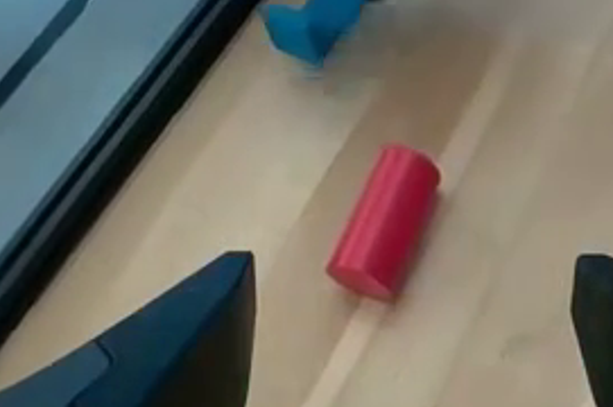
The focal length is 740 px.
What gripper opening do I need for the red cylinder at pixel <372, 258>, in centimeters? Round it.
3 centimeters
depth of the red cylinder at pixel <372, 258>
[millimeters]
289 millimeters
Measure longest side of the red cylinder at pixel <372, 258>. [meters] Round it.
0.06 meters
